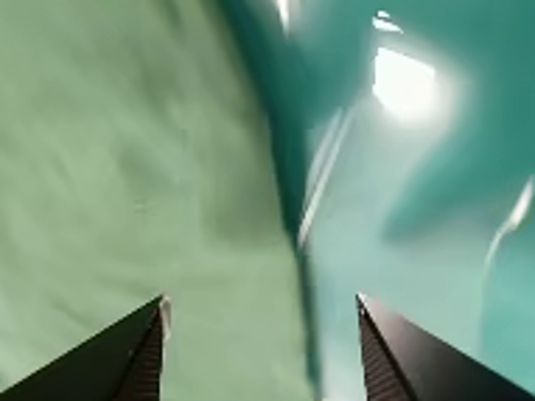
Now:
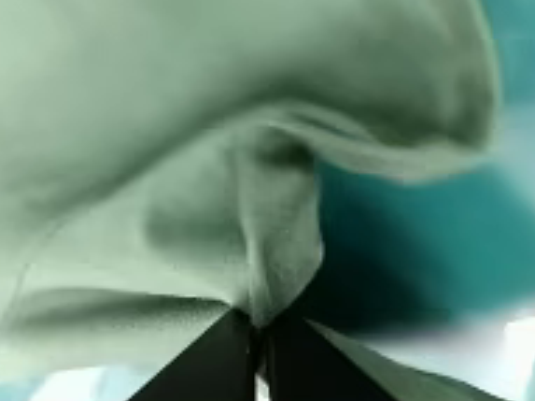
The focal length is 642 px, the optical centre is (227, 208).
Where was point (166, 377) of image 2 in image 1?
on the gripper
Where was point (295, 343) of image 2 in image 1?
on the gripper
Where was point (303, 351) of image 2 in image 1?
on the gripper
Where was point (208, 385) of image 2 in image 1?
on the gripper
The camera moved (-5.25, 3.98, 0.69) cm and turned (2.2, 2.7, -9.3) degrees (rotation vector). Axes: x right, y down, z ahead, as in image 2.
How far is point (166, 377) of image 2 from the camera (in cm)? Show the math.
Match in image 1: it moves with the camera, so can't triangulate
Depth ≈ 11.7 cm
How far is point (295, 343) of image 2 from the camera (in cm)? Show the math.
Match in image 1: it moves with the camera, so can't triangulate
Depth ≈ 13.3 cm
